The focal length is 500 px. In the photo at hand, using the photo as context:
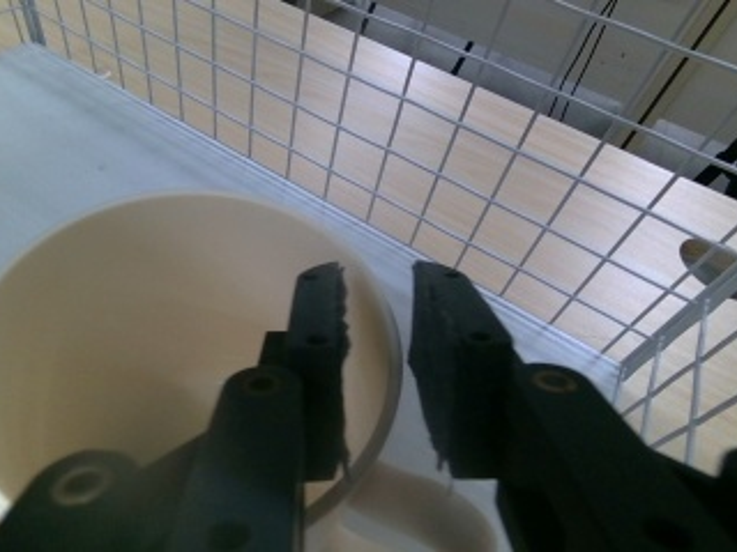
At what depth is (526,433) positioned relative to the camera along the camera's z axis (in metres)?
0.071

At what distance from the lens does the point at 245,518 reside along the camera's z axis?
5.0 centimetres

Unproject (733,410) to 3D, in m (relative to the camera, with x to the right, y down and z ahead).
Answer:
(0.170, 0.063, 0.246)

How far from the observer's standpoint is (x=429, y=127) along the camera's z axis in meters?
0.352

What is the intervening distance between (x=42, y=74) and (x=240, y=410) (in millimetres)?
320

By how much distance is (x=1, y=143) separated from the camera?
0.800 ft

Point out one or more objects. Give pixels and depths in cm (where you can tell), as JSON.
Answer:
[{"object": "mug wall", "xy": [369, 346], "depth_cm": 11.4}, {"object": "handle", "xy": [411, 507]}]

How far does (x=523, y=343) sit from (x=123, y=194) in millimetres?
201

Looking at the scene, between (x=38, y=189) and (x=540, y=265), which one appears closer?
(x=38, y=189)

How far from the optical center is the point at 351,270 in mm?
130

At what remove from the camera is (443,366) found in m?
0.085

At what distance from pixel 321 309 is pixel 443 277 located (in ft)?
0.092

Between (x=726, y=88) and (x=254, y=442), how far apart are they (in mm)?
1607

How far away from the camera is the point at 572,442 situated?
0.205 feet

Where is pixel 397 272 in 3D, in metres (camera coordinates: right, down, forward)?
(0.013, -0.002, 0.239)

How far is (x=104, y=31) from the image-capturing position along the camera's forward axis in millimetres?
358

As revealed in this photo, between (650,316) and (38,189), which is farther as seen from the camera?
(650,316)

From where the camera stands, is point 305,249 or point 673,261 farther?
point 673,261
